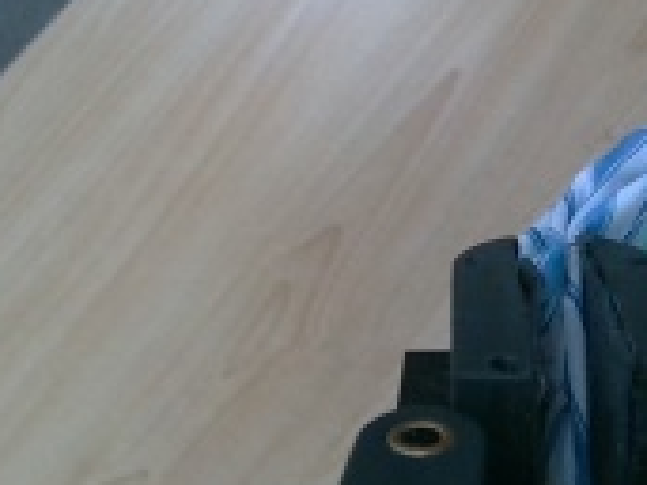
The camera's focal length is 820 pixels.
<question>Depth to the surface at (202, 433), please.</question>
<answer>0.266 metres</answer>
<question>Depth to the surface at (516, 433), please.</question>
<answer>0.074 metres</answer>
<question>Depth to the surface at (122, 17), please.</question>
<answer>0.370 metres</answer>
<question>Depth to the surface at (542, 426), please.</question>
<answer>0.078 metres</answer>
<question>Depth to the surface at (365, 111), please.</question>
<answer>0.300 metres</answer>
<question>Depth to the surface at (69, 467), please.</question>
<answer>0.279 metres</answer>
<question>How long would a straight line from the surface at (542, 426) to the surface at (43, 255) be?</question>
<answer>0.276 metres</answer>
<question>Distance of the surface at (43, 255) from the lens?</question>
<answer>0.325 metres</answer>
